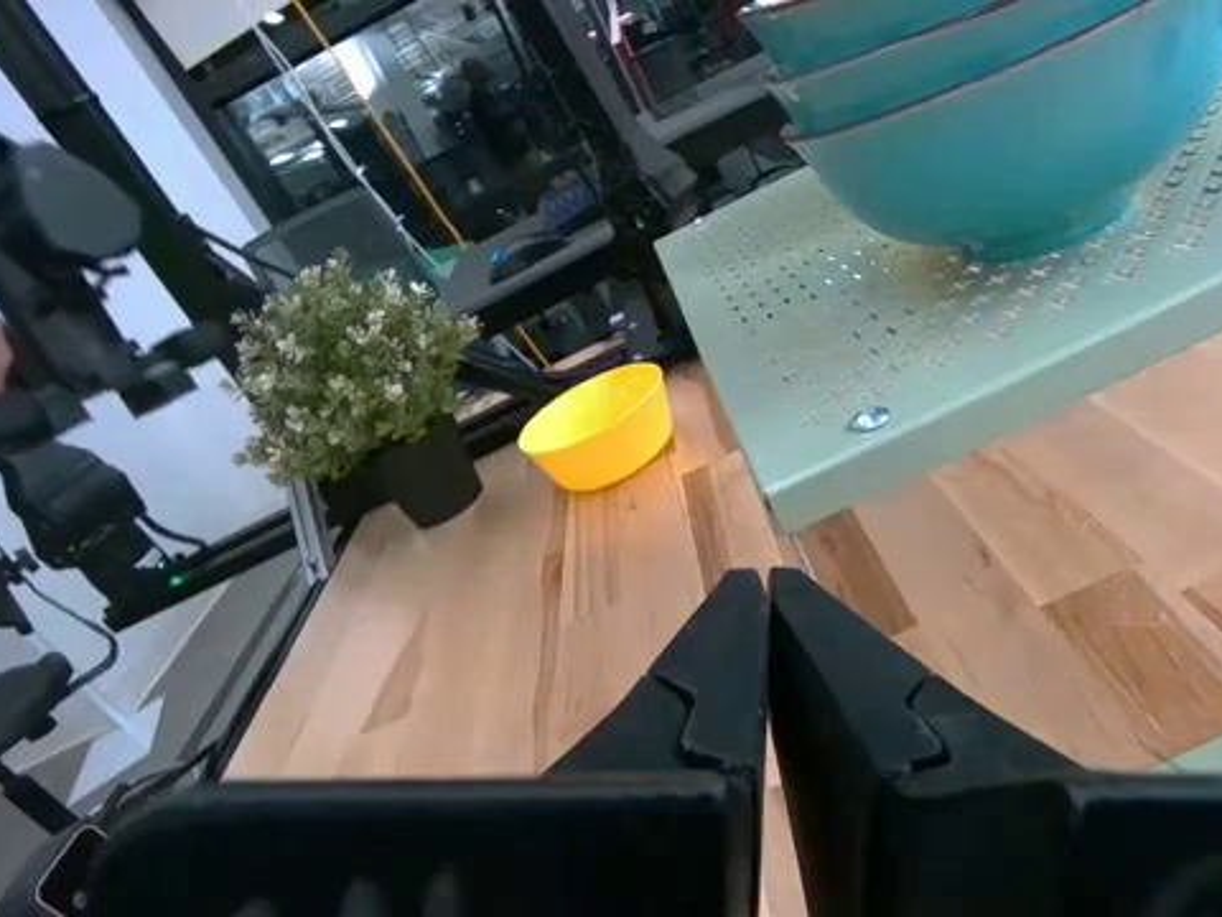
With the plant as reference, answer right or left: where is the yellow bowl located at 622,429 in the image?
right
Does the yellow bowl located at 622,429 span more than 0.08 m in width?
yes
